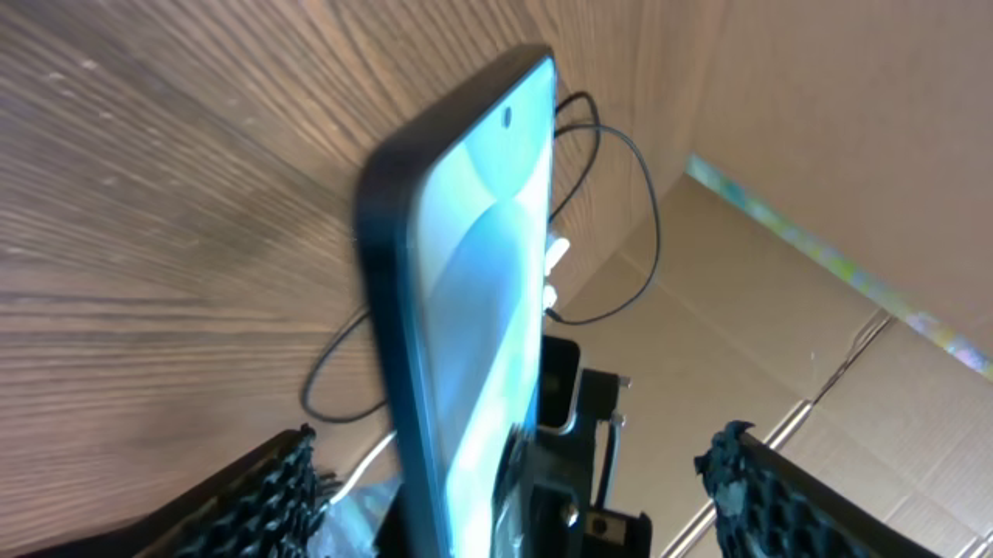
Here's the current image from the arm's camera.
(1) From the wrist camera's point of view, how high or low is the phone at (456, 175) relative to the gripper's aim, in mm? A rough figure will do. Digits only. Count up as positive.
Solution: 56
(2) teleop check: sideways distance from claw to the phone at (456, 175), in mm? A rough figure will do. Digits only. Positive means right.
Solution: -4
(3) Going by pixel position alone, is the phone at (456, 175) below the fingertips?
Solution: no
